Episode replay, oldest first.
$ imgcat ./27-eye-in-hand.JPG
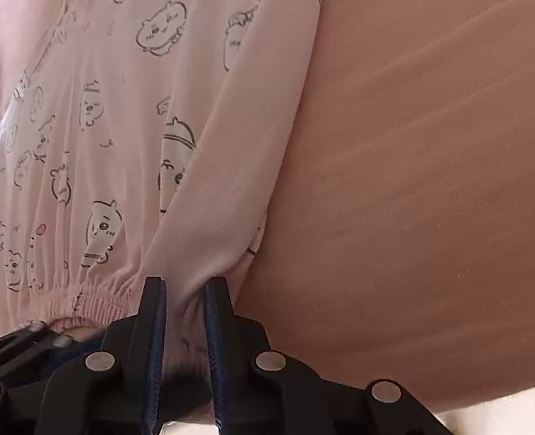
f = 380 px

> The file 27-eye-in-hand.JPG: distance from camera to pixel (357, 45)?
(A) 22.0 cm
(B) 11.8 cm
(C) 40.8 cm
B
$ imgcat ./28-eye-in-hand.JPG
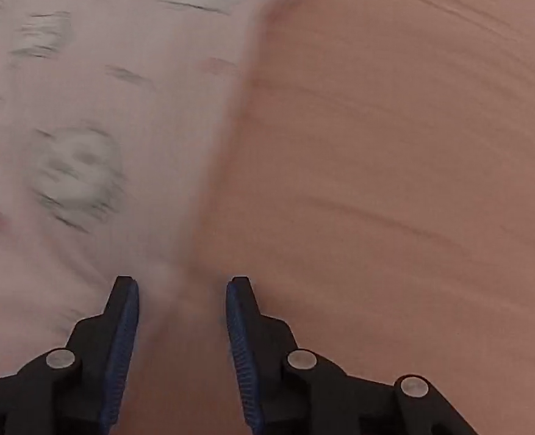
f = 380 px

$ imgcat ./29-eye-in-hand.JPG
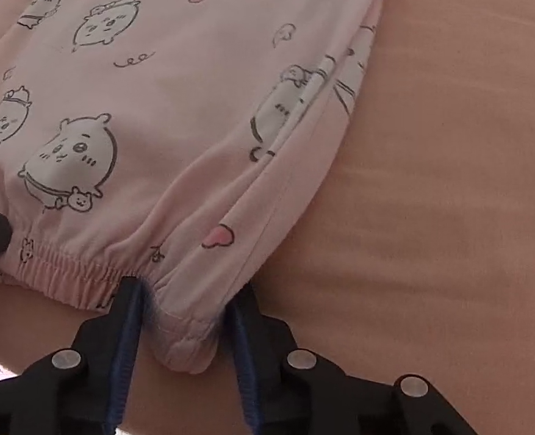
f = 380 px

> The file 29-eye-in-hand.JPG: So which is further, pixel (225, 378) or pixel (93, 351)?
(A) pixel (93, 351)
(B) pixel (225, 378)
B
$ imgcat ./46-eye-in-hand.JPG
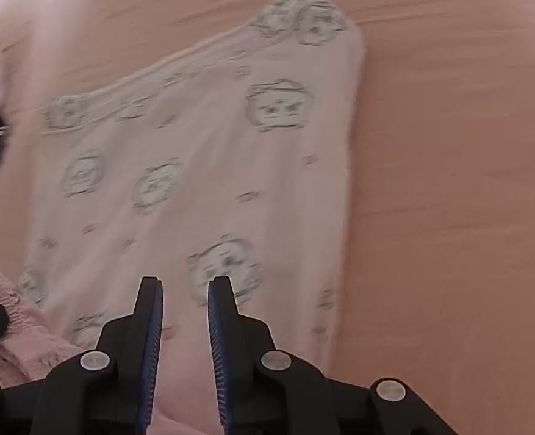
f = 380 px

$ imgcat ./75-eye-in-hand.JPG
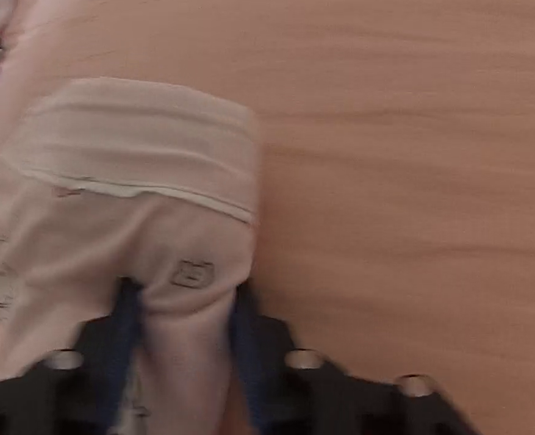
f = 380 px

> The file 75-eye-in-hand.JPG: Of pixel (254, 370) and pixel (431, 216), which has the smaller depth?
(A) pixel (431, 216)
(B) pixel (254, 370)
B
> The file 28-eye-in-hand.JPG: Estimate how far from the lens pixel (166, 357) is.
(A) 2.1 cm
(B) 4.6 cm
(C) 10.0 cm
C
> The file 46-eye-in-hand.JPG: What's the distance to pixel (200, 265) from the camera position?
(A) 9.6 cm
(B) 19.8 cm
B
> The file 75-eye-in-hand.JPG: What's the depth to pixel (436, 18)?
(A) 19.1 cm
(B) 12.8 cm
B
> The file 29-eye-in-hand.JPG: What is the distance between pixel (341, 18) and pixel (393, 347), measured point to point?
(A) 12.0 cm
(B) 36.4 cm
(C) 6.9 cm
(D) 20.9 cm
A
